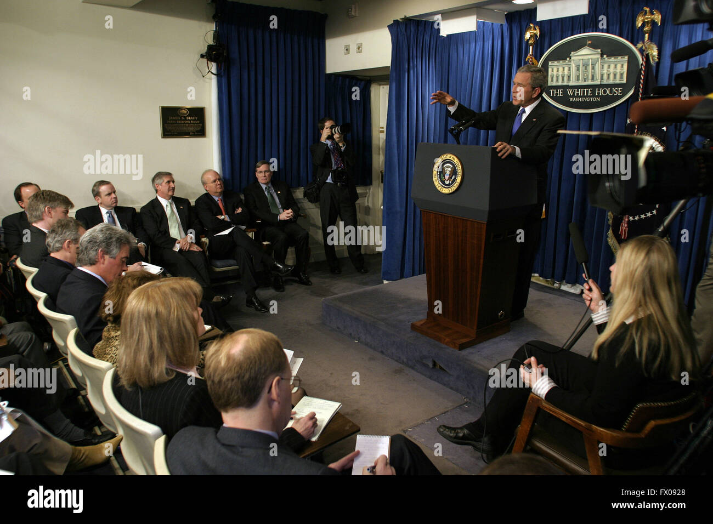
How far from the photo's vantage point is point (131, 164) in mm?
4859

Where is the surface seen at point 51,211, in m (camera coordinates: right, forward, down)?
(-2.05, 3.56, -0.34)

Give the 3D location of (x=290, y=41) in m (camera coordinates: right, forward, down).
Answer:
(-0.70, 5.62, -2.34)

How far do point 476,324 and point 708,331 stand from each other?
3.65 feet

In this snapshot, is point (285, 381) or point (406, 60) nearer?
point (285, 381)

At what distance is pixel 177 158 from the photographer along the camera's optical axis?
5.16 m

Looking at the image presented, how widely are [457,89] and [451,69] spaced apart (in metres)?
0.20

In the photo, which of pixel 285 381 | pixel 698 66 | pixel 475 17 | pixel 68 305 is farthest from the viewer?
pixel 475 17

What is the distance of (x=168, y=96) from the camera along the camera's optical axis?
5012mm

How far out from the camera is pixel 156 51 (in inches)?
192

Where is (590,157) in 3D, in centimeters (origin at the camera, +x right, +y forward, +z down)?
(80, 180, -36)

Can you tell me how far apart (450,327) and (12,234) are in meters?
3.35

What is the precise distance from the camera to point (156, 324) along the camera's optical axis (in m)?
1.71

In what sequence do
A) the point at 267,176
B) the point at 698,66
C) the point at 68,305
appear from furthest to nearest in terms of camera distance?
the point at 267,176
the point at 698,66
the point at 68,305

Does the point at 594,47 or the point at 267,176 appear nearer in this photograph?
the point at 594,47

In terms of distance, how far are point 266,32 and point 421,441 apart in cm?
449

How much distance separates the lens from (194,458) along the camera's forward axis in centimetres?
131

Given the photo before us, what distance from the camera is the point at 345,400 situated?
2.99 m

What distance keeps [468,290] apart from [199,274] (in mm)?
2477

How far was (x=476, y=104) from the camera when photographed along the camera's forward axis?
4527mm

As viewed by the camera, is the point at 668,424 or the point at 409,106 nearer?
the point at 668,424

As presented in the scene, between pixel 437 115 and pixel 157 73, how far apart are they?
262cm

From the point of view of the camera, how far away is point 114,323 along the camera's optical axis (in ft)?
7.03
